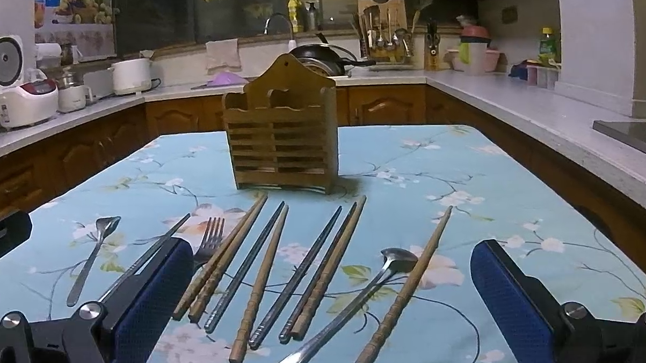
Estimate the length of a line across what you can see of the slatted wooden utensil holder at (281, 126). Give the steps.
True size: about 18.6 cm
Opposite edges: (278, 57), (282, 186)
Apparent size = sqrt((282 - 278)^2 + (186 - 57)^2) = 129 px
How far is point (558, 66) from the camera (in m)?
0.860
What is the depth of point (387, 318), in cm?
21.1
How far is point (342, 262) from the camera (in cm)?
28.5
